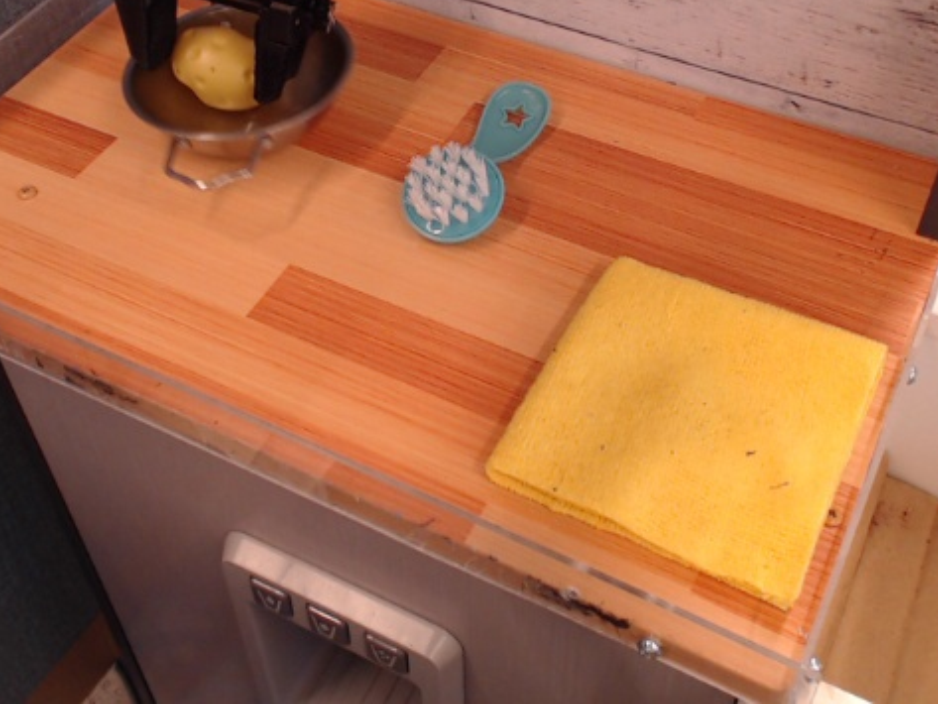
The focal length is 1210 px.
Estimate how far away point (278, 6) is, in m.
0.479
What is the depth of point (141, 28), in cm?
50.2
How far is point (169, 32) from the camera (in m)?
0.531
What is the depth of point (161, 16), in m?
0.517
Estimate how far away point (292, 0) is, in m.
0.481
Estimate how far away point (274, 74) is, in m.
0.499
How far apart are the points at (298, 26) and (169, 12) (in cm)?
7.0
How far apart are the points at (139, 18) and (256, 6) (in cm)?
5.0
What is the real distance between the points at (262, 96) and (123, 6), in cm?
6.7
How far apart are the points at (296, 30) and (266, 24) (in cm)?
1.3
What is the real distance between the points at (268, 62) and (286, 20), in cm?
2.3
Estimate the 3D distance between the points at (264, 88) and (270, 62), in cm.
1.4
